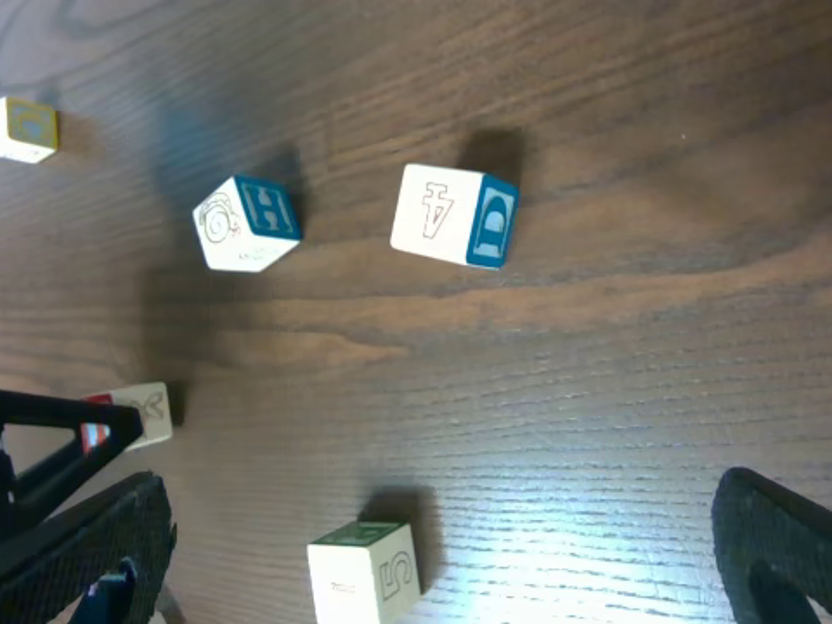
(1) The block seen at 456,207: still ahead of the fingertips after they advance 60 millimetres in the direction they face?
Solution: Yes.
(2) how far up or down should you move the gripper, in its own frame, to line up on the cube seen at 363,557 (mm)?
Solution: 93 millimetres down.
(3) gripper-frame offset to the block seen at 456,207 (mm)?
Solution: 7 millimetres right / 26 millimetres up / 107 millimetres forward.
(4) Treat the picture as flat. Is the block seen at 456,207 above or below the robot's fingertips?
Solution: Above.
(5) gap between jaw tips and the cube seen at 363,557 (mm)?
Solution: 121 millimetres.
